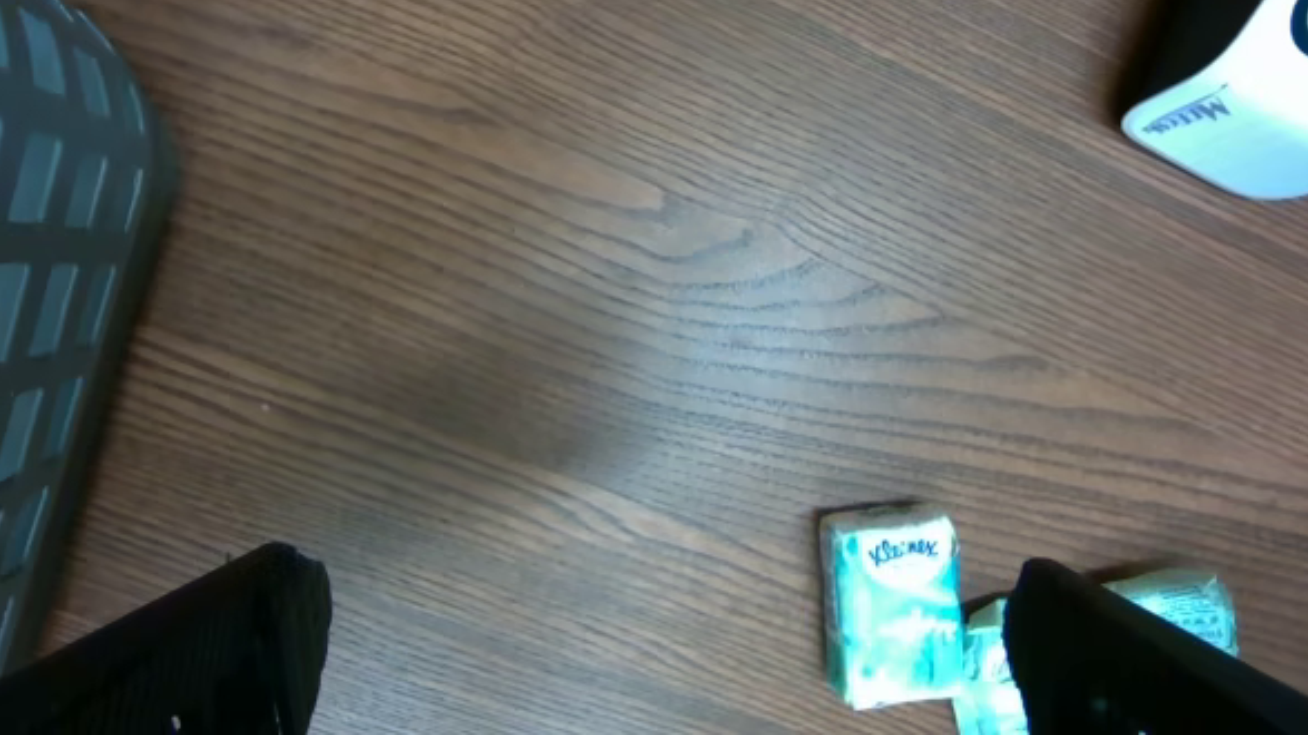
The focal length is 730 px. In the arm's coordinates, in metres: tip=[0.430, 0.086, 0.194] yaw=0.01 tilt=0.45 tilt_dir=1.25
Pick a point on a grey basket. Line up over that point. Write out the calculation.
Grey basket: pixel (61, 165)
Going straight down, the gripper lands at: (582, 404)
Error right in the image ≈ -0.138 m
Error up in the image ≈ 0.073 m
Image right, in the arm's axes = (cos(yaw), sin(yaw)) = (cos(0.01), sin(0.01)) = (1.000, 0.010)
Image up, in the arm's axes = (-sin(yaw), cos(yaw)) = (-0.010, 1.000)
Move = error right · image right + error up · image up = -0.138 · (1.000, 0.010) + 0.073 · (-0.010, 1.000) = (-0.139, 0.072) m
New position = tip + move = (0.430, 0.086) + (-0.139, 0.072) = (0.291, 0.158) m
Distance to move = √((-0.139)² + 0.072²) = 0.157 m
Lined up to begin with (within 0.02 m)? 0.157 ≥ 0.02, so no
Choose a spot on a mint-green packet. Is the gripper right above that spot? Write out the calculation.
Mint-green packet: pixel (887, 544)
Going straight down, the gripper lands at: (582, 404)
Error right in the image ≈ 0.118 m
Error up in the image ≈ -0.053 m
Image right, in the arm's axes = (cos(yaw), sin(yaw)) = (cos(0.01), sin(0.01)) = (1.000, 0.010)
Image up, in the arm's axes = (-sin(yaw), cos(yaw)) = (-0.010, 1.000)
Move = error right · image right + error up · image up = 0.118 · (1.000, 0.010) + (-0.053) · (-0.010, 1.000) = (0.119, -0.052) m
New position = tip + move = (0.430, 0.086) + (0.119, -0.052) = (0.549, 0.034) m
Distance to move = √(0.119² + (-0.052)²) = 0.130 m
Lined up (within 0.02 m)? 0.130 ≥ 0.02, so no
